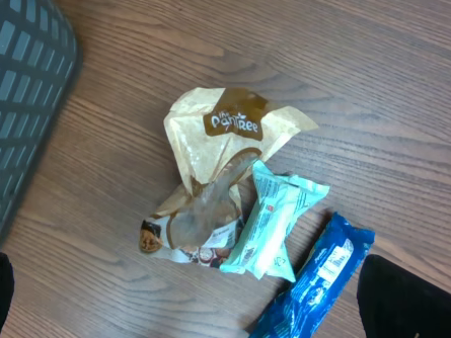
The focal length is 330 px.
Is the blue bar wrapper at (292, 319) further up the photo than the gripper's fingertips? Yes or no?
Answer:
No.
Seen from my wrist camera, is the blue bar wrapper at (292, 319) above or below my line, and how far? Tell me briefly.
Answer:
About 227 mm down.
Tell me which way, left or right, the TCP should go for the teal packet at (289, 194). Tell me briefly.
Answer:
Right, I think.
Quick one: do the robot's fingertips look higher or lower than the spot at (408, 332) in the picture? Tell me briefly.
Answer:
The robot's fingertips are higher in the picture.
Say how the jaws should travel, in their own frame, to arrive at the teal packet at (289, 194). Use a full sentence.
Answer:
Move the gripper 109 mm right, 108 mm down and 212 mm forward.
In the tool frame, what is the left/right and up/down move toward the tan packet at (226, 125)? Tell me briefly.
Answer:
Go 42 mm right and 38 mm down.
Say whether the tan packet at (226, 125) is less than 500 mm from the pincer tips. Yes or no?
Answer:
yes
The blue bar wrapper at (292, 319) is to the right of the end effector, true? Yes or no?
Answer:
yes
